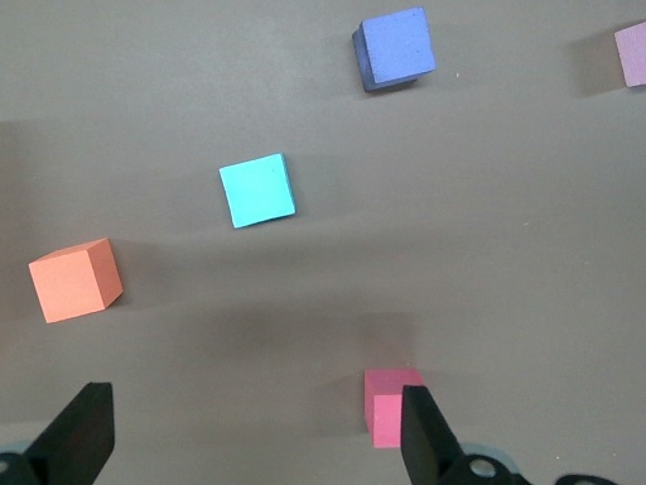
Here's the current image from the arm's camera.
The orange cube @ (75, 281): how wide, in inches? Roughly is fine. 3 in
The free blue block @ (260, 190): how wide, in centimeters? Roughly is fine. 6 cm
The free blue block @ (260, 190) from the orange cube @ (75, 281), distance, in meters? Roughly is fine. 0.20 m
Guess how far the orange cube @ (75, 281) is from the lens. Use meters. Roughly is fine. 0.47 m
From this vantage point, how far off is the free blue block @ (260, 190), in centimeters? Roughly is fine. 47 cm
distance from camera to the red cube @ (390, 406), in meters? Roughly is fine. 0.50 m
